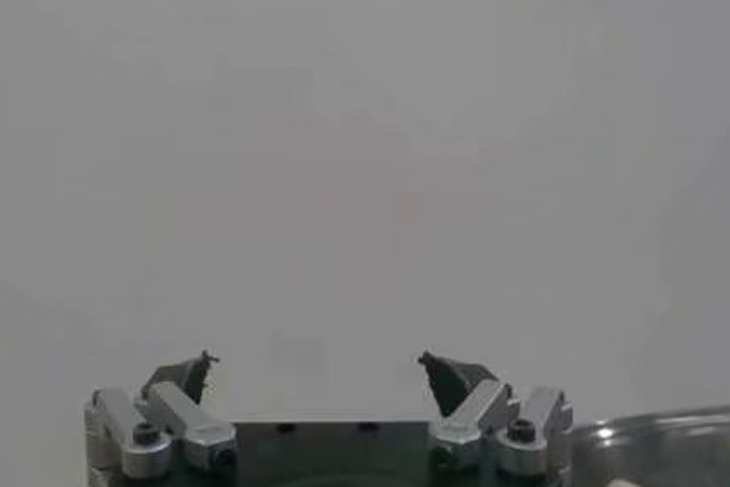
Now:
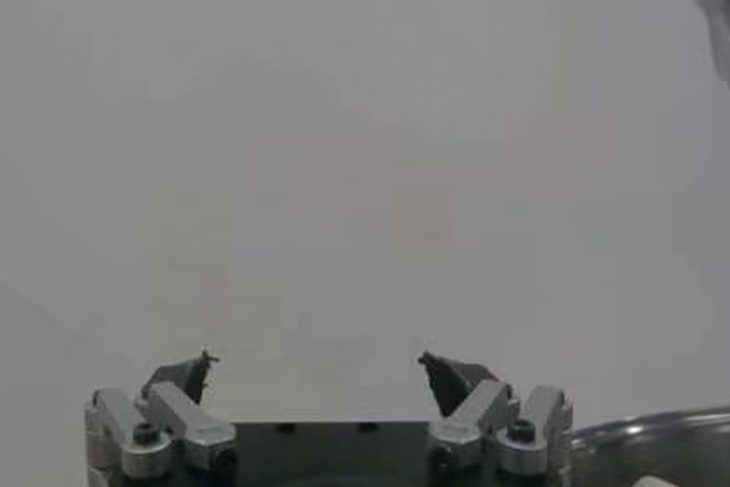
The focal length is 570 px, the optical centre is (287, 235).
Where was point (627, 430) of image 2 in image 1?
[601, 433]
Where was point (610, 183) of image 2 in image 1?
[591, 186]
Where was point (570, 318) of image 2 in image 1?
[550, 320]
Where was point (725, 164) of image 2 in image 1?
[706, 169]
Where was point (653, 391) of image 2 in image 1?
[631, 393]
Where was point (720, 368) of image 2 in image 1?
[698, 372]
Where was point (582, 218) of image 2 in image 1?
[564, 220]
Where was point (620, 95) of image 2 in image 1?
[603, 98]
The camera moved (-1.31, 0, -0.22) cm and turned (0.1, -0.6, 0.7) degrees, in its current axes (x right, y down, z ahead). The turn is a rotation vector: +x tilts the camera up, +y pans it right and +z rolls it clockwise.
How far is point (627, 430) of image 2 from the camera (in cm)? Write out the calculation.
Match in image 1: (601, 433)
Lens distortion: small
With the camera's turn undone = (601, 433) rotated by (-0.1, 0.6, -0.7) degrees = (611, 431)
Disparity in x = 611 − 627 = -16 px
Pixels from centre = 611 − 287 = 324 px
Depth = (focal length × move right − pixels from centre × move ahead) ÷ disparity = (570 × (-1.31) − 324 × (-0.22)) ÷ (-16) = (-746.7 − (-71.28)) ÷ (-16) = -675.42 ÷ (-16) = 42.2 cm
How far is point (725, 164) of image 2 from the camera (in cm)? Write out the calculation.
Match in image 1: (706, 169)
Lens distortion: small
With the camera's turn undone = (706, 169) rotated by (-0.1, 0.6, -0.7) degrees = (714, 164)
Disparity in x = 714 − 725 = -11 px
Pixels from centre = 714 − 287 = 427 px
Depth = (focal length × move right − pixels from centre × move ahead) ÷ disparity = (570 × (-1.31) − 427 × (-0.22)) ÷ (-11) = (-746.7 − (-93.94)) ÷ (-11) = -652.76 ÷ (-11) = 59.3 cm
